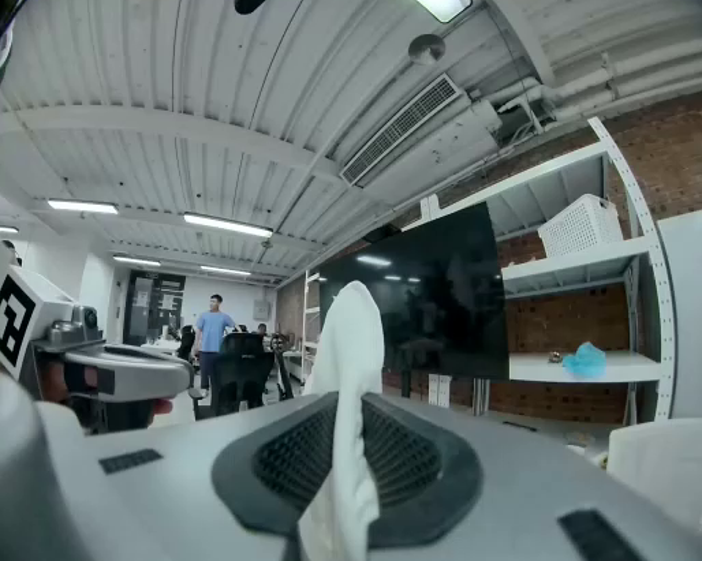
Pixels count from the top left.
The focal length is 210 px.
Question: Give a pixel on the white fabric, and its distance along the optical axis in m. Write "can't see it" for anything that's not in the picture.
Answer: (348, 344), 0.11 m

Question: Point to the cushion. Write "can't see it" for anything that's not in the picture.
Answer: can't see it

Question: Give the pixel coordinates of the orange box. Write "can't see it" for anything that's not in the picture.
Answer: can't see it

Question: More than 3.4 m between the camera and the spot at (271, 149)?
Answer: nope

